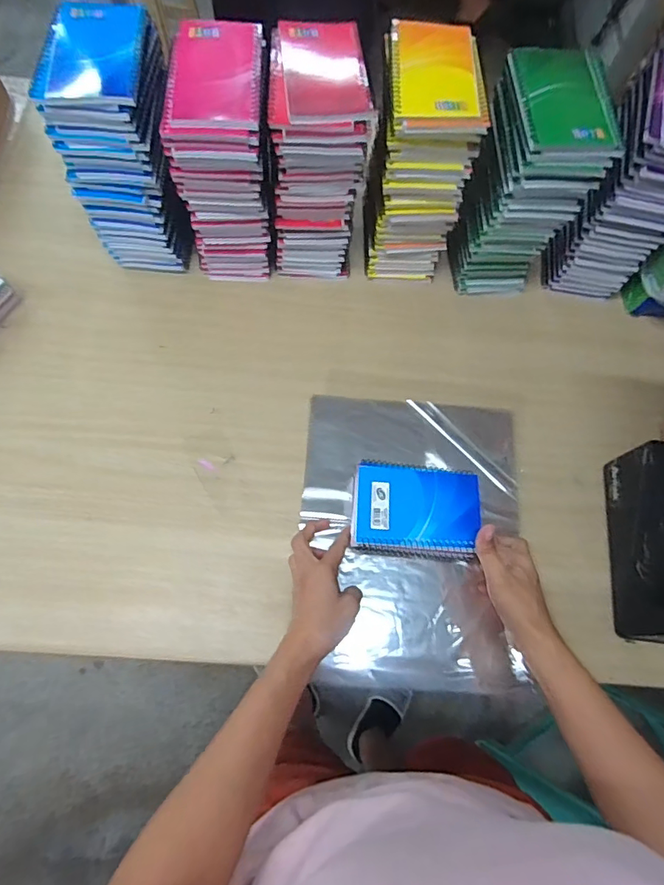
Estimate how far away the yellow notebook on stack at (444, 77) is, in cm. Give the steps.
Endpoints: (437, 23), (437, 134)
Actual size ≈ 11.0 cm
Size in pixels = 134 − 23 = 111 px
Focal length ≈ 480 px
Distance from the camera = focal length × actual size / size in pixels = 480 × 11.0 / 111 = 47.6 cm
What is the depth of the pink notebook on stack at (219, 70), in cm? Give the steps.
Endpoints: (213, 21), (213, 130)
Actual size ≈ 10.5 cm
Size in pixels = 130 − 21 = 109 px
Distance from the camera = focal length × actual size / size in pixels = 480 × 10.5 / 109 = 46.2 cm
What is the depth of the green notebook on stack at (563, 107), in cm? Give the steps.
Endpoints: (508, 54), (620, 148)
Actual size ≈ 14.4 cm
Size in pixels = √((620 − 508)² + (148 − 54)²) = 146 px
Distance from the camera = focal length × actual size / size in pixels = 480 × 14.4 / 146 = 47.3 cm
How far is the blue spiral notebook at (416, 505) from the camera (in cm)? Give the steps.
Endpoints: (351, 510), (480, 510)
Actual size ≈ 13.7 cm
Size in pixels = 480 − 351 = 129 px
Distance from the camera = focal length × actual size / size in pixels = 480 × 13.7 / 129 = 51.0 cm
